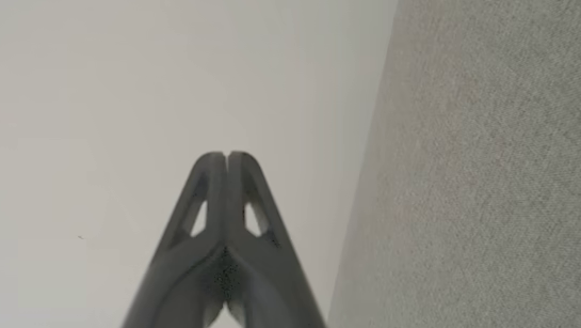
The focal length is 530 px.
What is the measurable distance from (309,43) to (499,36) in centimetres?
41.1

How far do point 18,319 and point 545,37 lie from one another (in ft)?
2.98

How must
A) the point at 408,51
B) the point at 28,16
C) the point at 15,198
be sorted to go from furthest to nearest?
the point at 15,198 > the point at 28,16 > the point at 408,51

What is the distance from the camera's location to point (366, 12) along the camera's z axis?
0.61 m

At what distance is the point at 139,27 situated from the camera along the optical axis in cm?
57.7

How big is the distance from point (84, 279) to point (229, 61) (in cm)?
43.6

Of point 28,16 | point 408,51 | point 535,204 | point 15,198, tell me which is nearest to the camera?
point 535,204

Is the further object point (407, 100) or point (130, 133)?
point (130, 133)

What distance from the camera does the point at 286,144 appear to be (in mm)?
724

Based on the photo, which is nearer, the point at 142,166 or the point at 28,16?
the point at 28,16

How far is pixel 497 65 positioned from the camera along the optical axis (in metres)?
0.23

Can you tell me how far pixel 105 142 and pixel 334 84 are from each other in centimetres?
30.5

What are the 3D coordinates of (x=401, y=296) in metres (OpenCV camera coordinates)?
(0.069, 0.082, 0.363)

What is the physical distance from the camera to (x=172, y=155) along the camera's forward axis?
70.0 cm

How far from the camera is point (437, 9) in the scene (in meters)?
0.29

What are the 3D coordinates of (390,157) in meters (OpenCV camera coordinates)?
(0.069, -0.005, 0.378)

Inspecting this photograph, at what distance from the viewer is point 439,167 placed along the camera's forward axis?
295mm

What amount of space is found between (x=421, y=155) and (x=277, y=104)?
0.37 metres

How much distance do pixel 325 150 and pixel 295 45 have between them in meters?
0.17

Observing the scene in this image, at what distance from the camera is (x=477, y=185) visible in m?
0.26

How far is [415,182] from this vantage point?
1.087 ft

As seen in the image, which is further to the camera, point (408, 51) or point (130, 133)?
point (130, 133)

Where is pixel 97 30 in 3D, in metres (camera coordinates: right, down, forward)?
(-0.220, -0.151, 0.571)
